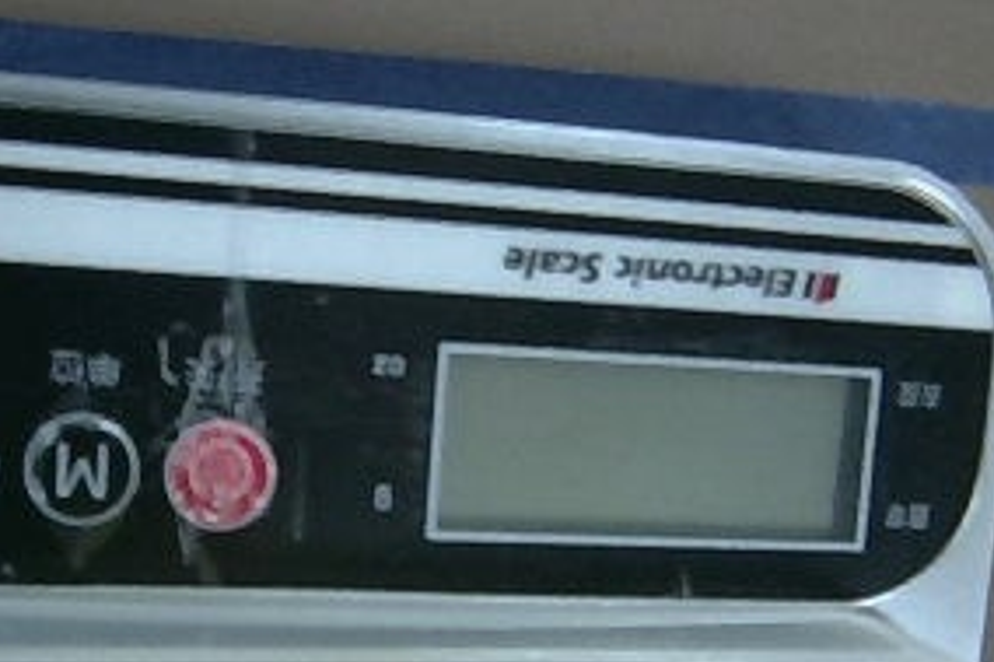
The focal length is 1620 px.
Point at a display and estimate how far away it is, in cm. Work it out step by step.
Pixel: (558, 450)
Endpoints: (647, 542), (658, 353)
Size in the image = sqrt((658 - 647)^2 + (542 - 353)^2) = 189 px
Real size: about 2.2 cm
Depth = focal length * real size / size in the image = 1620 * 2.2 / 189 = 18.9 cm
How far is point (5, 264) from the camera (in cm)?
16.5
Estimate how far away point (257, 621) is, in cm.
17.1
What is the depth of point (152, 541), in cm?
17.2
